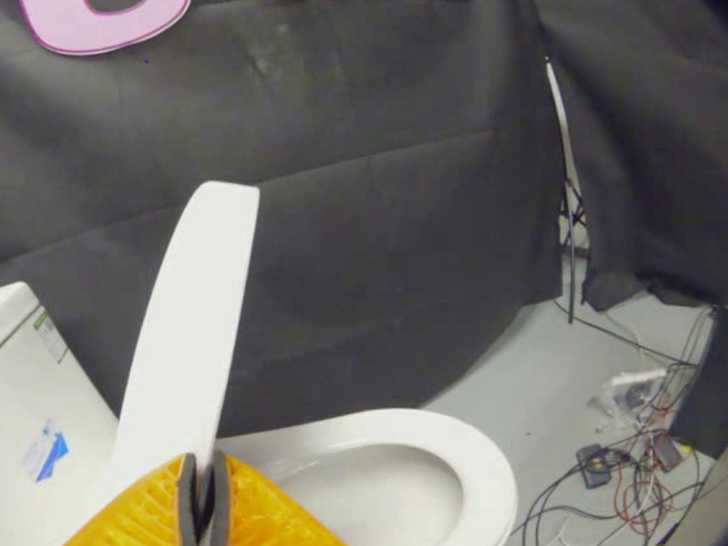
Looking at the point at (39, 370) and the point at (138, 184), the camera sits closer to the point at (39, 370).
Measured from the camera, the point at (330, 313) is 0.784 m away.
The z-distance from the camera to the point at (553, 204) is 1.080 m.
Of the point at (62, 37) and the point at (570, 287), the one with the larger depth is the point at (570, 287).
The range from the camera to the point at (79, 54) is 0.463 m.
The point at (330, 313) lies at a distance from the point at (138, 184) of about 0.428 m.
The distance separating the point at (39, 370) and the point at (79, 54) is roughly 0.548 m.
